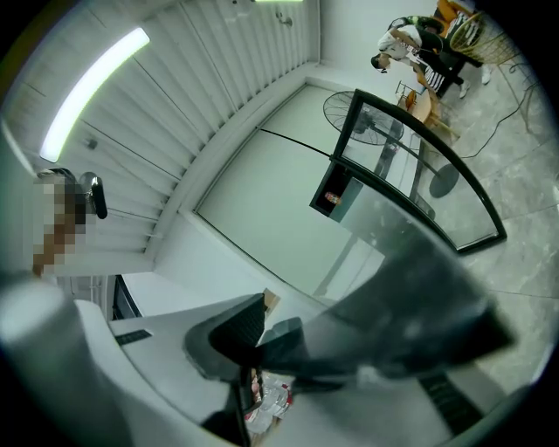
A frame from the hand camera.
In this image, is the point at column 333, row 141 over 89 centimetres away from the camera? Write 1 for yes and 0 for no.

1

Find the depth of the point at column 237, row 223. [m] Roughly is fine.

1.67

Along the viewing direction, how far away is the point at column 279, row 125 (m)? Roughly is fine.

1.83

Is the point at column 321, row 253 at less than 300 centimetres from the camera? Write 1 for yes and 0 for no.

1

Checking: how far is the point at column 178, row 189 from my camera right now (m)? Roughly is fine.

1.59

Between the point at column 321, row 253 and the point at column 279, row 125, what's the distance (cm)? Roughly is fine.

204

